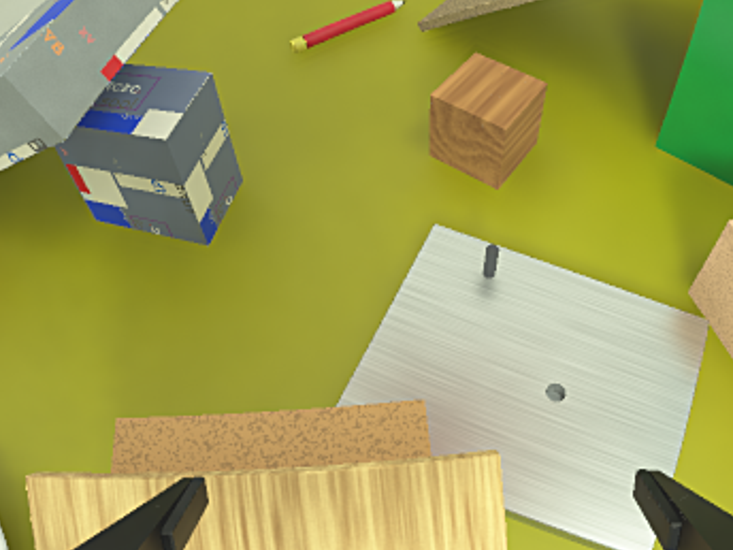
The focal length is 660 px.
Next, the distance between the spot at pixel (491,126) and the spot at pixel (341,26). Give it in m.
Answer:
0.164
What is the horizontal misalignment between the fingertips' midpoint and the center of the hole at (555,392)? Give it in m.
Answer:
0.094
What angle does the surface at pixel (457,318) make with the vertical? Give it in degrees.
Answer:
90
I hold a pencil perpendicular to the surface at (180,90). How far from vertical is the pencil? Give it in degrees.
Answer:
0
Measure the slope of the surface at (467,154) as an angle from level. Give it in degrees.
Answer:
90
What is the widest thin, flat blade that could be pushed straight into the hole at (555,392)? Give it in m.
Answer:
0.009
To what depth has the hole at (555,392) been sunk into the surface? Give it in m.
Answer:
0.009
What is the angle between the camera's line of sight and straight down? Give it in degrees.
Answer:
34
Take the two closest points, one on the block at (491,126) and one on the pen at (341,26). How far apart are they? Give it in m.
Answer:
0.111
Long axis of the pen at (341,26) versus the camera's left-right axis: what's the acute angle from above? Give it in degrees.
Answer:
33
